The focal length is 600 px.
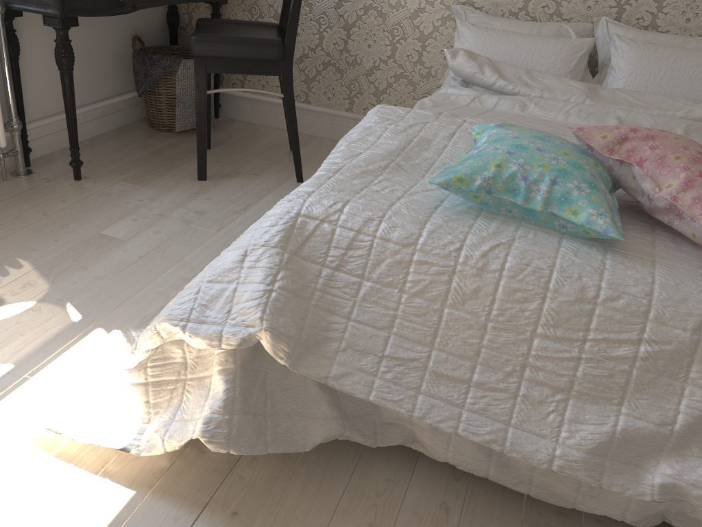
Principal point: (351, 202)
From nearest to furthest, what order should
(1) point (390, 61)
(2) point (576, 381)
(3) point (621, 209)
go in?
(2) point (576, 381)
(3) point (621, 209)
(1) point (390, 61)

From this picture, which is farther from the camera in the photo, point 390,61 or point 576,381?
point 390,61

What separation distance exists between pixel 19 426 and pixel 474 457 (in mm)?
931

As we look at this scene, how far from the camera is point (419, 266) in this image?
1.12 meters

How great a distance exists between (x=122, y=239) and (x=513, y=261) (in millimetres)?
1391

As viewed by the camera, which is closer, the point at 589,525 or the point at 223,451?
the point at 223,451

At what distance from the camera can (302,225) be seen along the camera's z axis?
3.92 ft

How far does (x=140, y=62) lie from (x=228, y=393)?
2104mm

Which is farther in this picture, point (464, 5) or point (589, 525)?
point (464, 5)

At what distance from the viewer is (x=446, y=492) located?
1.21 m

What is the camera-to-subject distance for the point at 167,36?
10.5ft

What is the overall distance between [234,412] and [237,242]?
0.32 m

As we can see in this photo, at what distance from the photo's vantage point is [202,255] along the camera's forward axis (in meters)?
1.95

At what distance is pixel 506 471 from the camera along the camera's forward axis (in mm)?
1132

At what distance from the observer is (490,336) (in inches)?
42.3

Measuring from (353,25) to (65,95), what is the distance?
131 centimetres

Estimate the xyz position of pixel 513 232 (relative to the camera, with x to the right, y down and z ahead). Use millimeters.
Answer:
(310, 57, 1155)

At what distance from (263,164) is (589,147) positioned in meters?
1.70

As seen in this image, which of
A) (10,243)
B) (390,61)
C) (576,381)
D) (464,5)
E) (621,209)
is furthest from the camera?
(390,61)

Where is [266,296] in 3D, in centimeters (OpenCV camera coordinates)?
(-15, 17, 110)

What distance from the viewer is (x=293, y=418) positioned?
3.81 ft

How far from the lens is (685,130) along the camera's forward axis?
192cm

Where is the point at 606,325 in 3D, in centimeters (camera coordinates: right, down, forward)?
(43, 21, 102)
